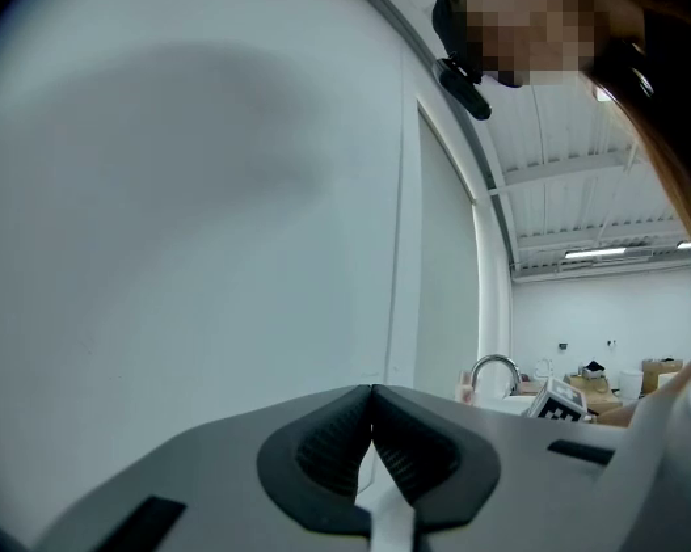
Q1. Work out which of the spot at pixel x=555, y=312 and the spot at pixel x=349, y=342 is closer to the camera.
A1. The spot at pixel x=349, y=342.

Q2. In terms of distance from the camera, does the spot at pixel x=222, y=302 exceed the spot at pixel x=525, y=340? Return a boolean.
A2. False

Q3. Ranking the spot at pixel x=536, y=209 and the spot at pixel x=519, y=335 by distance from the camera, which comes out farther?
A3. The spot at pixel x=519, y=335.

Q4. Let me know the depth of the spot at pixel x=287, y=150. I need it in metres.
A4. Approx. 0.22 m.

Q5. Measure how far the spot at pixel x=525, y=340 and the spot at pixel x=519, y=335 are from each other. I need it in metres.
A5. Approx. 0.18 m.

